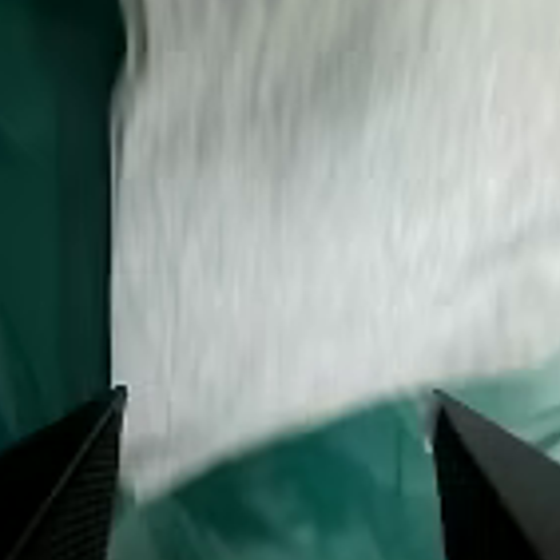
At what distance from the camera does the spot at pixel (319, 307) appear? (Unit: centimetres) approx. 25.8 cm
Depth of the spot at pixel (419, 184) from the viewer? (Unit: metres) approx. 0.240 m
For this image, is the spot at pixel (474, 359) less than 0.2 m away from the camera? no
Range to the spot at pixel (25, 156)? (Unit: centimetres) approx. 18.7 cm
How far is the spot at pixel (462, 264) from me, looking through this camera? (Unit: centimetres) approx. 27.1 cm
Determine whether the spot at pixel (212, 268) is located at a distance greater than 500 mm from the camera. no
